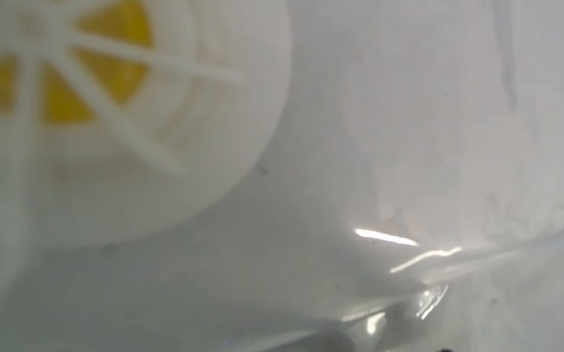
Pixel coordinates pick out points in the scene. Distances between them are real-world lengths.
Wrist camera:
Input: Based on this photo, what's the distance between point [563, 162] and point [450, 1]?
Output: 66 mm
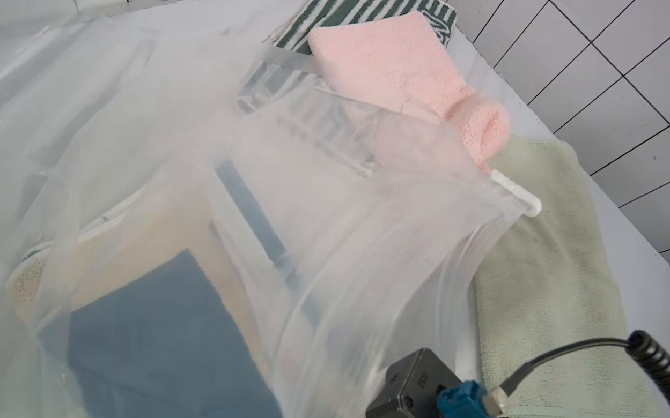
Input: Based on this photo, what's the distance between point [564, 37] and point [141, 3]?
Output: 545 mm
